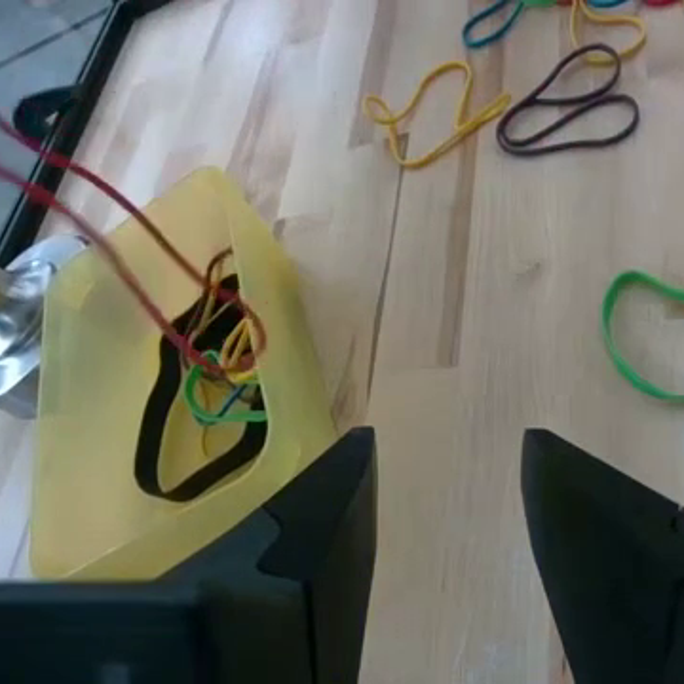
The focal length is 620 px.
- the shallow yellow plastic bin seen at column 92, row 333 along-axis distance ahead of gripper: 0.239 meters
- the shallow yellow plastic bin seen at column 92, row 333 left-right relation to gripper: Left
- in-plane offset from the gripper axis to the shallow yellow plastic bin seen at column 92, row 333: Left: 0.186 meters, then down: 0.058 meters
